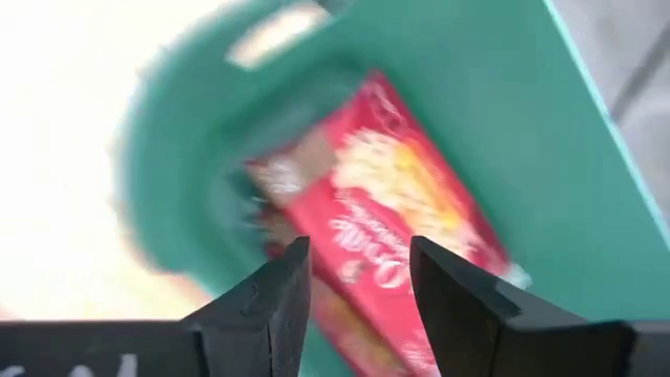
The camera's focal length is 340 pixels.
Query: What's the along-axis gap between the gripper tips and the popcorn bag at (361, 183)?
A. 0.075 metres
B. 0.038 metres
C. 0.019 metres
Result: A
